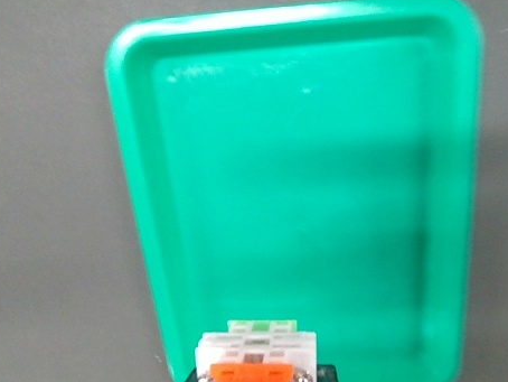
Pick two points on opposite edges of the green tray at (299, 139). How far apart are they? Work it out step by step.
Physical size: about 26.0 cm
Edge pixels: (138, 221), (472, 190)
Size in pixels = sqrt((472 - 138)^2 + (221 - 190)^2) = 335 px
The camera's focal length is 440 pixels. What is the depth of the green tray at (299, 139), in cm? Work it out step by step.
Depth = focal length * physical size / size in pixels = 440 * 26.0 / 335 = 34.1 cm
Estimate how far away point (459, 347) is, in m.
0.38
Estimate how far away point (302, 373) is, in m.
0.13
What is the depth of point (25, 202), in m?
0.38
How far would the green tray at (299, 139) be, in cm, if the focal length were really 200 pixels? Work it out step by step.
Depth = focal length * physical size / size in pixels = 200 * 26.0 / 335 = 15.5 cm
